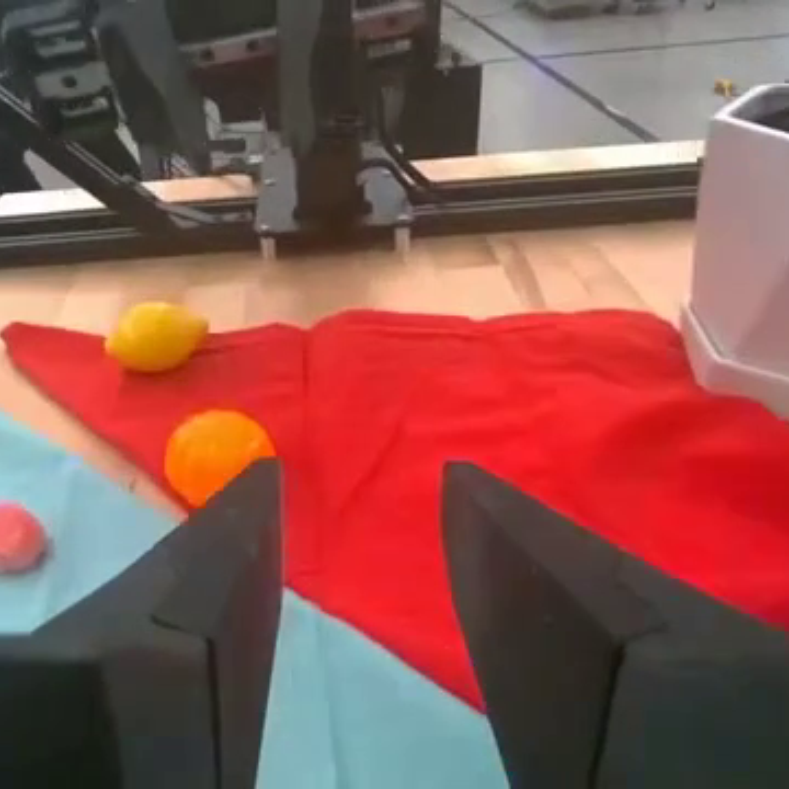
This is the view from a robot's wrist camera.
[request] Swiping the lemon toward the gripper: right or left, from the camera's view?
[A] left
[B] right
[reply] B
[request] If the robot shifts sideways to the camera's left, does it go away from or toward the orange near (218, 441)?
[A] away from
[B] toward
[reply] B
